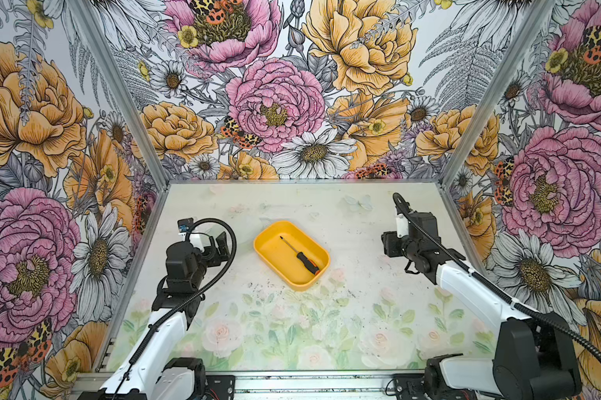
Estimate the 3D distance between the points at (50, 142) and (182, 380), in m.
0.61
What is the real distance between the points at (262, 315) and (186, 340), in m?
0.22
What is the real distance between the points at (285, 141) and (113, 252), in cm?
69.3
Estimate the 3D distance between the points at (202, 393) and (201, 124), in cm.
83.6
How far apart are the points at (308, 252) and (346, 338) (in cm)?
29.6
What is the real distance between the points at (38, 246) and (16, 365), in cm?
24.2
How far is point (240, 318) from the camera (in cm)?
88.0
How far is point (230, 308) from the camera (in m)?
0.90
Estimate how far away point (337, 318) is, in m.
0.88
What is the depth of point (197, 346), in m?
0.83
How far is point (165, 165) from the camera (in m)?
1.22
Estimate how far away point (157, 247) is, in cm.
104.0
